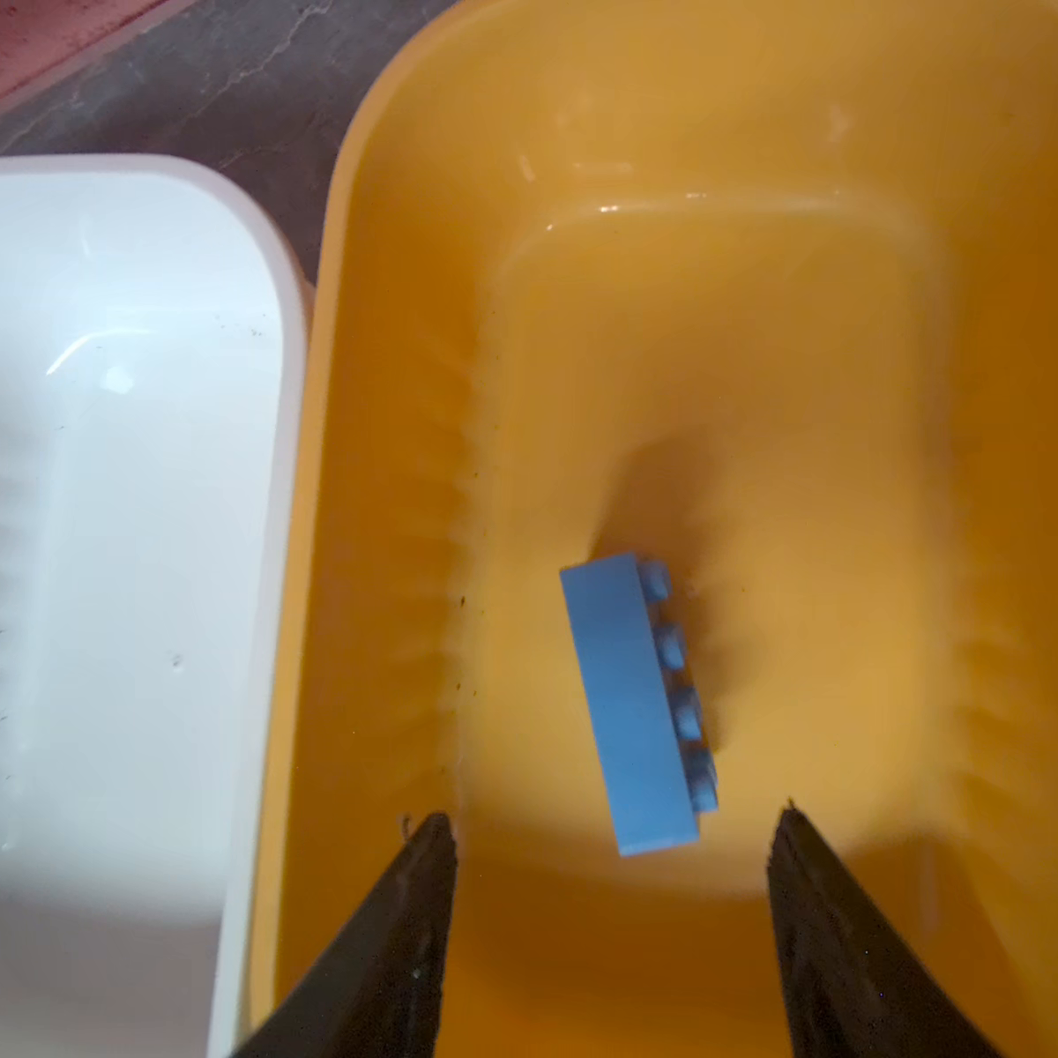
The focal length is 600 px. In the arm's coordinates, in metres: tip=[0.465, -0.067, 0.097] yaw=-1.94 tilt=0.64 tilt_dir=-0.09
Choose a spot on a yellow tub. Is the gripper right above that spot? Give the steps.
Yellow tub: pixel (1052, 459)
Spot straight below the gripper: (635, 775)
Gap right in the image ≈ 0.090 m
Gap up in the image ≈ 0.065 m
Image right, in the arm's axes = (cos(yaw), sin(yaw)) = (cos(-1.94), sin(-1.94)) = (-0.361, -0.933)
Image up, in the arm's axes = (-sin(yaw), cos(yaw)) = (0.933, -0.361)
Move = gap right × image right + gap up × image up = 0.090 × (-0.361, -0.933) + 0.065 × (0.933, -0.361) = (0.028, -0.107) m
New position = tip + move = (0.465, -0.067) + (0.028, -0.107) = (0.493, -0.174) m
Distance to move = √(0.028² + (-0.107)²) = 0.111 m
Lined up (within 0.02 m)? 0.111 ≥ 0.02, so no
